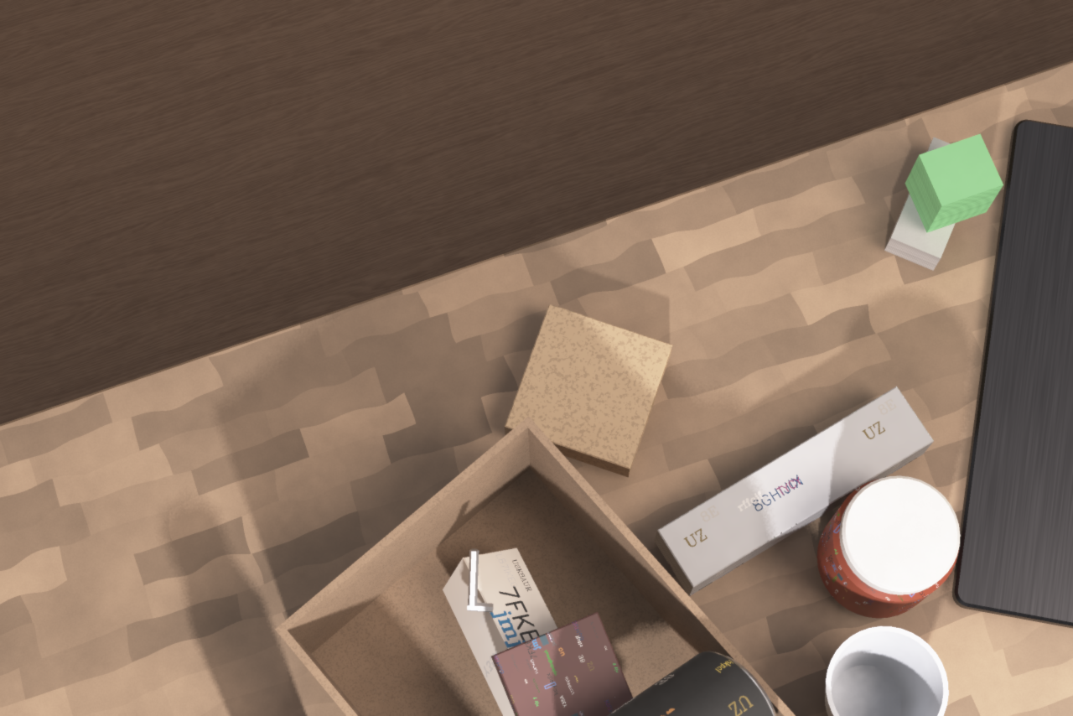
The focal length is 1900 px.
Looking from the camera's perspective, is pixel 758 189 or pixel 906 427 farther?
pixel 758 189

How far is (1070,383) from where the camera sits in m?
1.28

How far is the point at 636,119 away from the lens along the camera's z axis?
2.35m

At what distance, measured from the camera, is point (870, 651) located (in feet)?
3.97

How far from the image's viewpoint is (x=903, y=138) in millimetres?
1346

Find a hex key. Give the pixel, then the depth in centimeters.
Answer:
[474,585], 118.6 centimeters

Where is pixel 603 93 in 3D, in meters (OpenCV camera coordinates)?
(0.083, -0.328, 2.358)

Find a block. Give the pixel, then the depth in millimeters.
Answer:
(953, 183), 1253 millimeters

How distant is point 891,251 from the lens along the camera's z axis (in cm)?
132.0

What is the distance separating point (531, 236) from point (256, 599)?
3.628 ft

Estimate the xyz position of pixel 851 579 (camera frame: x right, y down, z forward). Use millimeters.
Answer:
(195, 138, 1180)

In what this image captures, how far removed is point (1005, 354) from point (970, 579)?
15.7cm

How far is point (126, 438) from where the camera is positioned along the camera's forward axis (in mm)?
1292

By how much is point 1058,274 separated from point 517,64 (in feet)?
3.85

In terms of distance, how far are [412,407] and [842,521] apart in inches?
12.09

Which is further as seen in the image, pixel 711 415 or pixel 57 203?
pixel 57 203

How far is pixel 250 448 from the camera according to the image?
1290 mm

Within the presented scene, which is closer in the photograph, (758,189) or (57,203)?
(758,189)

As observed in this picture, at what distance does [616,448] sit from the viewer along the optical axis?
1.26 m
